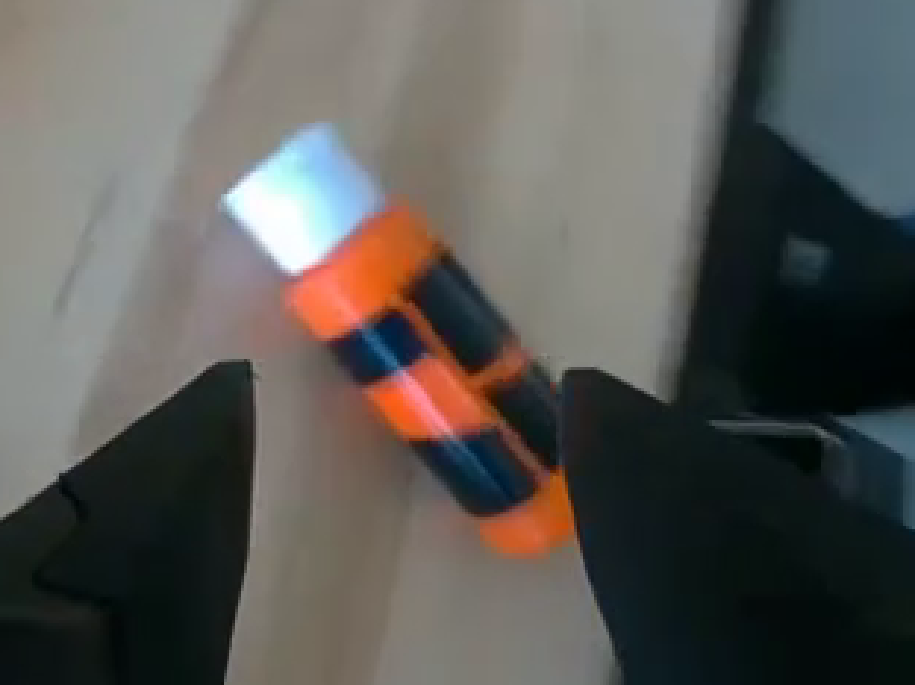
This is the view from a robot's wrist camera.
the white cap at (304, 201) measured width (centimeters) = 2.5
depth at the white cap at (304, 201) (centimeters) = 19.0
